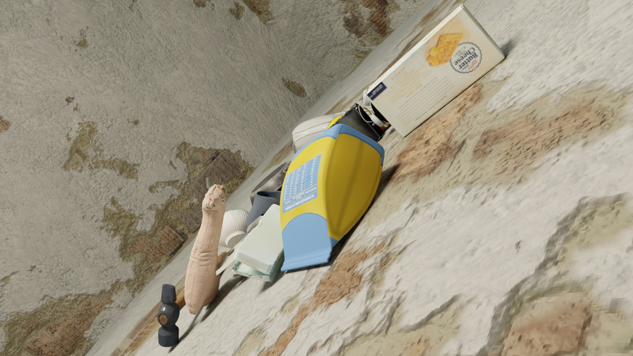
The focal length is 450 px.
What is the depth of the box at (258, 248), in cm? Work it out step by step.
Opposite edges: (272, 204), (255, 278)
Physical size parallel to the image plane ≈ 13.6 cm
Size in the image = √((272 - 255)² + (278 - 204)²) = 76 px
Depth = focal length · physical size / size in the image = 450 · 13.6 / 76 = 80.5 cm
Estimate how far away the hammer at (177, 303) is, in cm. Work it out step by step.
Opposite edges: (223, 252), (169, 347)
Physical size parallel to the image plane ≈ 25.1 cm
Size in the image = √((223 - 169)² + (347 - 252)²) = 109 px
Depth = focal length · physical size / size in the image = 450 · 25.1 / 109 = 103.6 cm
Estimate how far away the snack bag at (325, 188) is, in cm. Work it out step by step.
Opposite edges: (352, 128), (281, 271)
Physical size parallel to the image plane ≈ 24.7 cm
Size in the image = √((352 - 281)² + (271 - 128)²) = 160 px
Depth = focal length · physical size / size in the image = 450 · 24.7 / 160 = 69.5 cm
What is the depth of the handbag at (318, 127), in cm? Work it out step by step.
Opposite edges: (294, 150), (345, 112)
Physical size parallel to the image plane ≈ 16.0 cm
Size in the image = √((345 - 294)² + (150 - 112)²) = 64 px
Depth = focal length · physical size / size in the image = 450 · 16.0 / 64 = 112.5 cm
